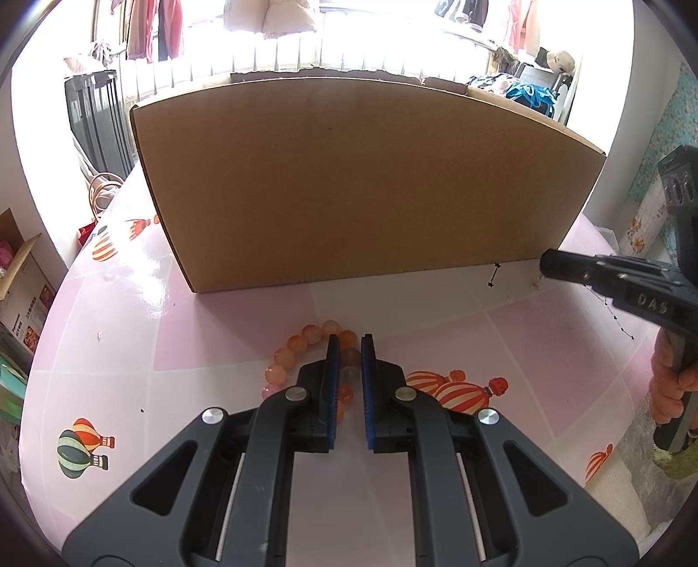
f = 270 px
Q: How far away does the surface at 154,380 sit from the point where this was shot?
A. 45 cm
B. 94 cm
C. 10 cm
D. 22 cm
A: C
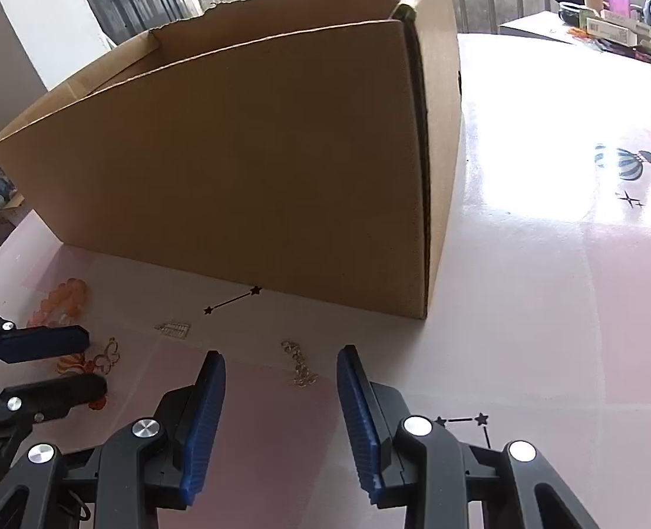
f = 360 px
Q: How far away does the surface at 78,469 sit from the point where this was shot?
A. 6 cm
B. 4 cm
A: A
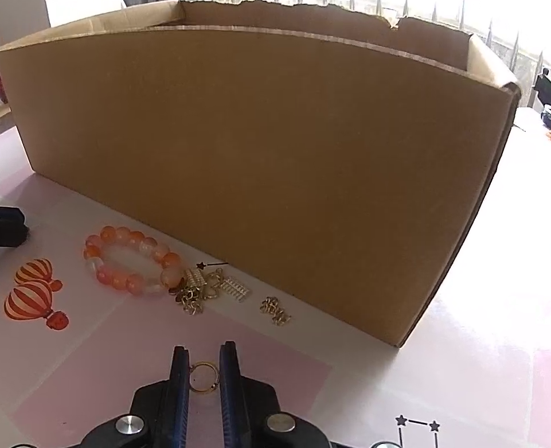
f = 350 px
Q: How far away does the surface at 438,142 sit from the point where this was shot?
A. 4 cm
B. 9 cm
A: B
